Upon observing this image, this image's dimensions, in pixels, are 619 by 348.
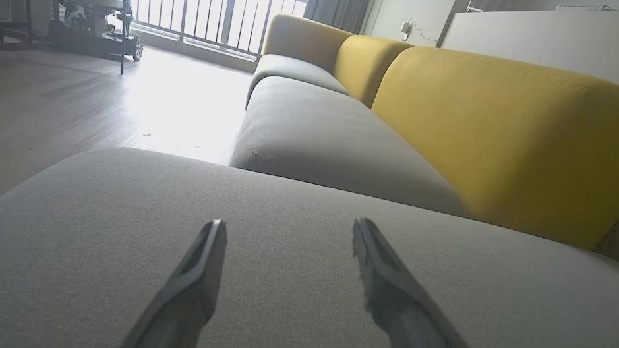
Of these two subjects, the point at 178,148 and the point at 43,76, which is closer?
the point at 178,148

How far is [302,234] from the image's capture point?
0.370 m

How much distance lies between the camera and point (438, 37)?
6.369ft

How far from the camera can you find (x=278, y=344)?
0.769ft

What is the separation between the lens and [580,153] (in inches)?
28.06

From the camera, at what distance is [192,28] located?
3719 mm

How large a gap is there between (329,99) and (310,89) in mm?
135

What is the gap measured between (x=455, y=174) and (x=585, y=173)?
0.286 meters

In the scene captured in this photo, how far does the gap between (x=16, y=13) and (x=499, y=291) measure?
10.864ft

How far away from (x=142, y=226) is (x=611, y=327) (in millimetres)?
556

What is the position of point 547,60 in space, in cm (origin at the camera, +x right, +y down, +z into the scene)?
(81.3, -38.6, 116.3)

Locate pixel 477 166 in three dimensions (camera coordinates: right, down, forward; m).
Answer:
(0.437, -0.018, 0.869)

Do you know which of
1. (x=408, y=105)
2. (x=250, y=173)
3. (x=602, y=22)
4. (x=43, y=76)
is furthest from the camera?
(x=43, y=76)

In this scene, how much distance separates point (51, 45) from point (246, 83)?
154.8cm

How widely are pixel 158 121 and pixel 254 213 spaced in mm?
1462

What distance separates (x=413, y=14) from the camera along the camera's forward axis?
92.90 inches

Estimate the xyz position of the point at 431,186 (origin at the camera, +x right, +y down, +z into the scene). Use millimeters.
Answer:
(294, 32, 800)

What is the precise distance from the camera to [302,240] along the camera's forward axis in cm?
35.9

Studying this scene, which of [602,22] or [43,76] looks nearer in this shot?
[602,22]

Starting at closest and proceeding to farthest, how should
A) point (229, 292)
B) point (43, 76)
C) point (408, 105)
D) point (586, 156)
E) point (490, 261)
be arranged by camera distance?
1. point (229, 292)
2. point (490, 261)
3. point (586, 156)
4. point (408, 105)
5. point (43, 76)

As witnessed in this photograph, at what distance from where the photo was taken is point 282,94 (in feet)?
3.932

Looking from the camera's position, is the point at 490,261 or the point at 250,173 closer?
the point at 490,261

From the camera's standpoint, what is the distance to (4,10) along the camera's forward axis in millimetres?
2088
